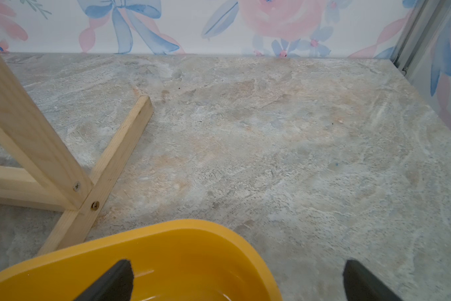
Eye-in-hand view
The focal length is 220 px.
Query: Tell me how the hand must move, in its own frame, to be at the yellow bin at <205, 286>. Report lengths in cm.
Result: left by 2.6 cm, then down by 6.4 cm, then forward by 3.5 cm
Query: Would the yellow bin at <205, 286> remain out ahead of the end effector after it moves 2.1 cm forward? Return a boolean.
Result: true
